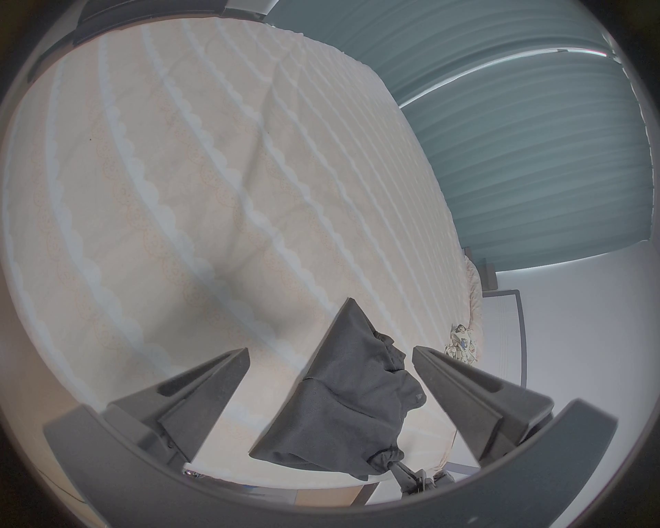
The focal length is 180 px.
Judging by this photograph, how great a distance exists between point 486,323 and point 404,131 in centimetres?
154.4

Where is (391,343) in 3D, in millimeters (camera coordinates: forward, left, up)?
(264, -100, -127)

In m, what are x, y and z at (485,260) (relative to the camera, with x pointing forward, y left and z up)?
(1.504, -1.642, 0.038)

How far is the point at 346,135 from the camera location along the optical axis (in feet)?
1.059

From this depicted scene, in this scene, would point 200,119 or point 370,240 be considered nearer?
point 200,119

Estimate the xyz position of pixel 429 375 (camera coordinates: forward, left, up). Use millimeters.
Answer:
(70, -48, -53)

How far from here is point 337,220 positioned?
26.0cm

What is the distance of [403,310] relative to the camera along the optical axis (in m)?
0.362

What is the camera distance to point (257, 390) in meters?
0.144

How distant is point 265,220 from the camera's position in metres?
0.181

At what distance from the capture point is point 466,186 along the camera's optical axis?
3.812 ft

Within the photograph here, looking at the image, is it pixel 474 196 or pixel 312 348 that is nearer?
pixel 312 348

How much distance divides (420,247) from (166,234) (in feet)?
1.822

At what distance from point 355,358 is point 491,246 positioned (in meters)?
1.966

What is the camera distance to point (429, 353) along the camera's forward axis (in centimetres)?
7.6

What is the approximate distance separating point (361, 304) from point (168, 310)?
239mm

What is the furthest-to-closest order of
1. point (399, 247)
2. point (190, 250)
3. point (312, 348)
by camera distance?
point (399, 247), point (312, 348), point (190, 250)

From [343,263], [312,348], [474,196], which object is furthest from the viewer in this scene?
[474,196]

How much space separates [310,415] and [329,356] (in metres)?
0.069

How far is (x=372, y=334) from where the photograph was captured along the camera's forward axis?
248 mm

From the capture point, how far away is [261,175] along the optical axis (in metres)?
0.183

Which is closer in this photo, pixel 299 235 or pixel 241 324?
pixel 241 324
